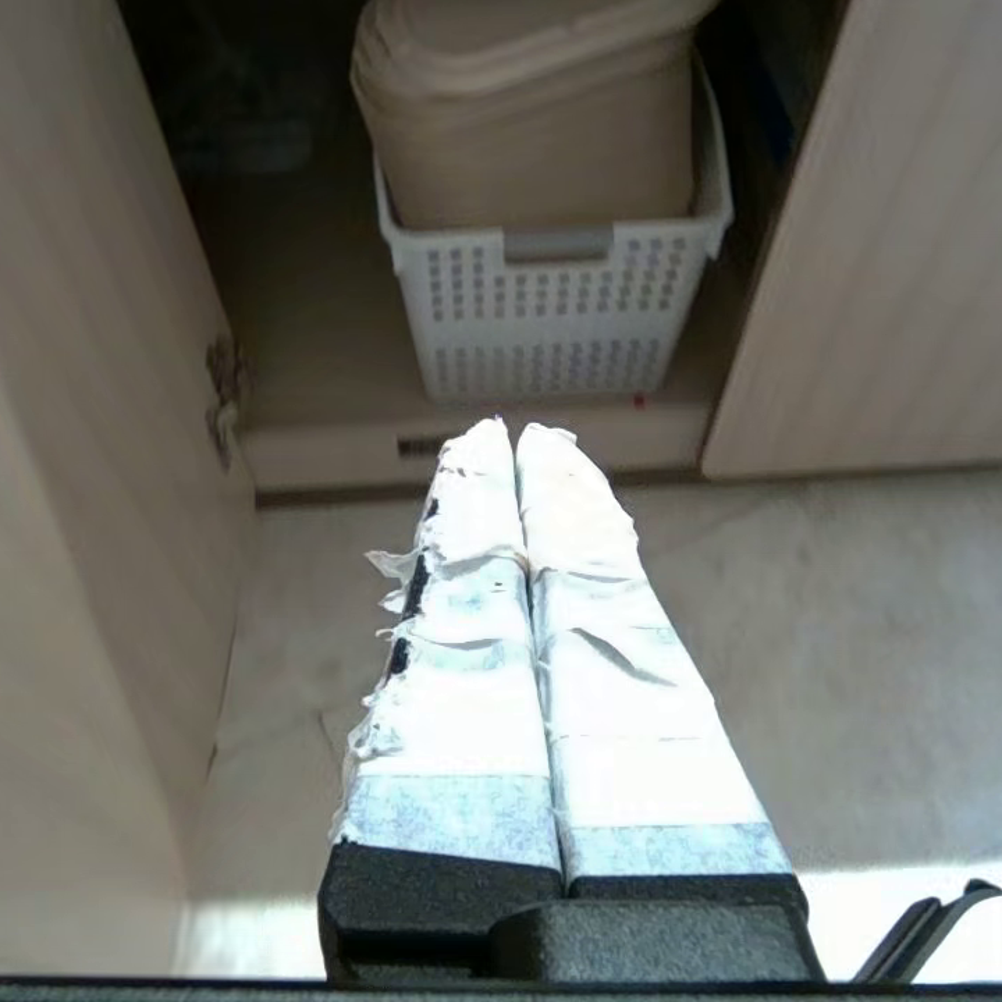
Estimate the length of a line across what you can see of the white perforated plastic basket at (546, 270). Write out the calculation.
Physical size ≈ 24.3 cm
Edge pixels: (399, 290), (717, 248)
Size in pixels = √((717 − 399)² + (290 − 248)²) = 321 px
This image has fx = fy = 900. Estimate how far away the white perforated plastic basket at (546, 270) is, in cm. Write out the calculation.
Distance from the camera = focal length × physical size / size in pixels = 900 × 24.3 / 321 = 68.1 cm
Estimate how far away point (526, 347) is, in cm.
76.7
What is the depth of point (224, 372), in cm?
72.4
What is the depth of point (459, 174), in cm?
63.6
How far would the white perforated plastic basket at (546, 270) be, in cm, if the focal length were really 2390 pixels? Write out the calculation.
Distance from the camera = focal length × physical size / size in pixels = 2390 × 24.3 / 321 = 180.9 cm
